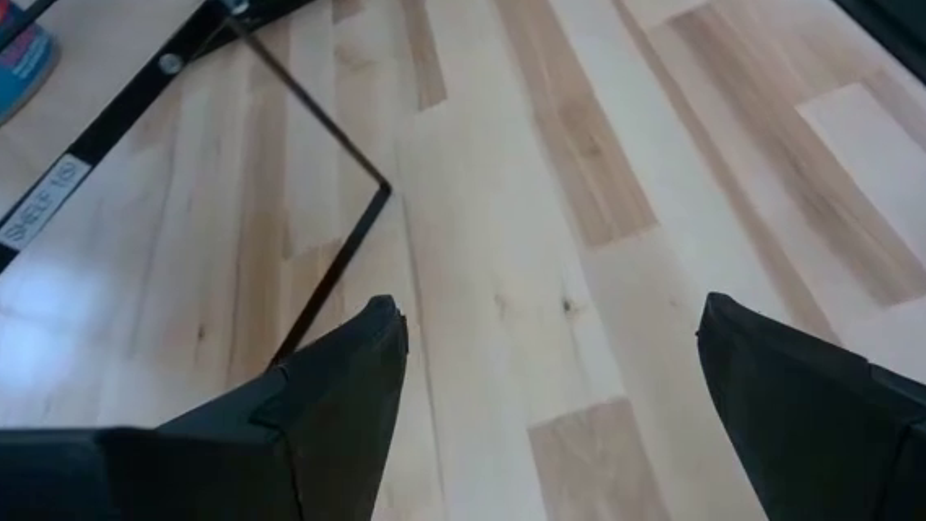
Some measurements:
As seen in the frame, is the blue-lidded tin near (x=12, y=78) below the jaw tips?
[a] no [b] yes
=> [a] no
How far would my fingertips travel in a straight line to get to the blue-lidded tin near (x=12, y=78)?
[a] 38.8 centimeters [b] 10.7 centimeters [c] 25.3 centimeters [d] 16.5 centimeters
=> [c] 25.3 centimeters
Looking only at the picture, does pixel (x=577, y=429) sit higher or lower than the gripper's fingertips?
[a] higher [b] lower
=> [b] lower
